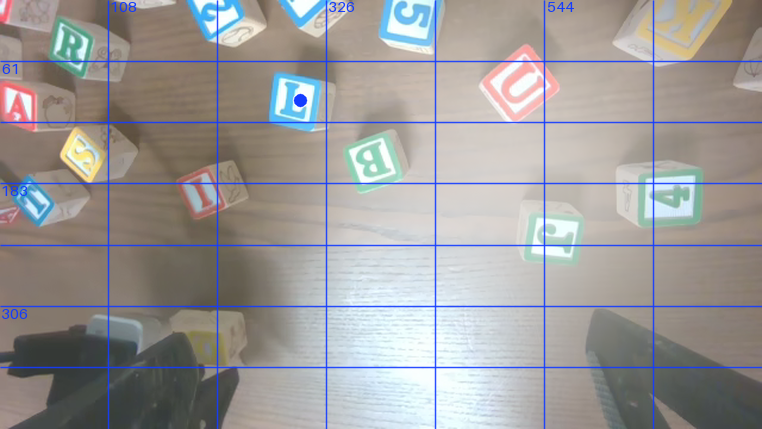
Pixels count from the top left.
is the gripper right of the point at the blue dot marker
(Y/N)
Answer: Y
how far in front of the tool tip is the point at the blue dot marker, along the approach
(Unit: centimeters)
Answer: Roughly 16.4 cm
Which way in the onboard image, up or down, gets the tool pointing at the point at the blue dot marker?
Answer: Up
